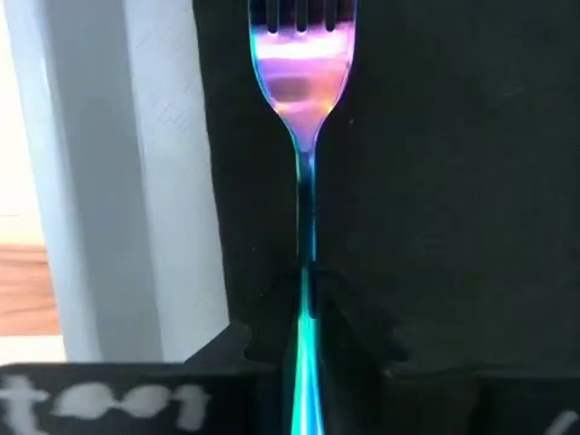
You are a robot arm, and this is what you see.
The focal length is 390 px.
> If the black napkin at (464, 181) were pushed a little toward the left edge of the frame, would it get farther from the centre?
no
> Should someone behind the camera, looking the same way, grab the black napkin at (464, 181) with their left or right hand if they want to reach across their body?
left
